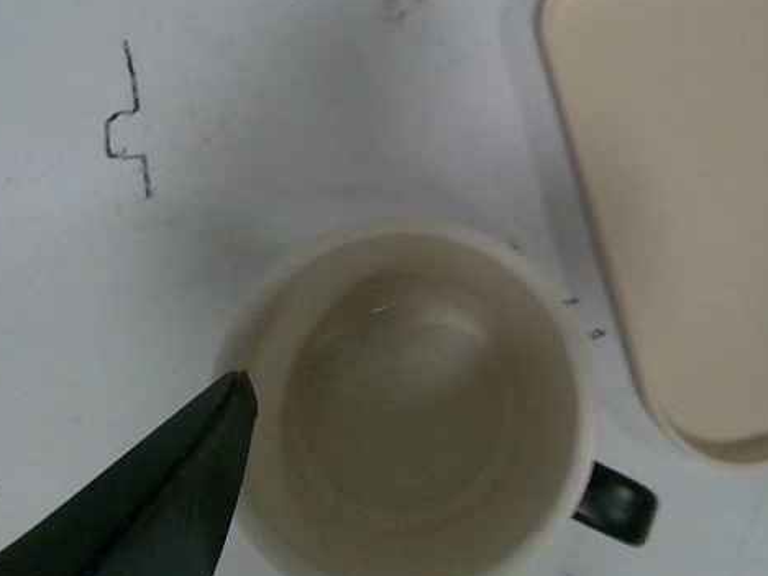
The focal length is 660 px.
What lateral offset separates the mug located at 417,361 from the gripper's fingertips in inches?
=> 0.8 inches to the left
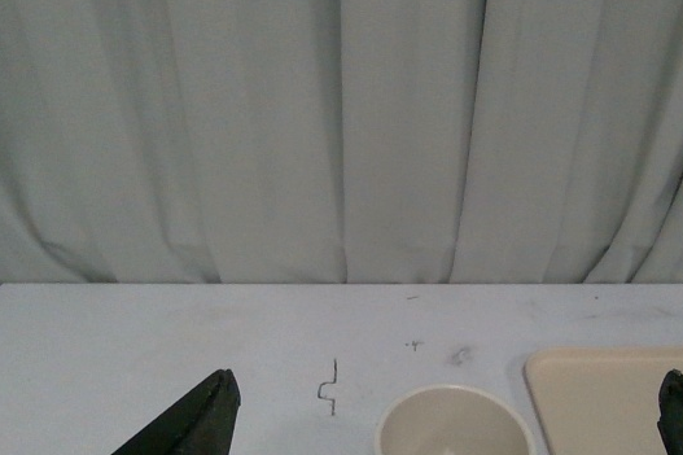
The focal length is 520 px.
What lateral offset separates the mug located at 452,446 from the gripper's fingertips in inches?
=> 1.4 inches to the right
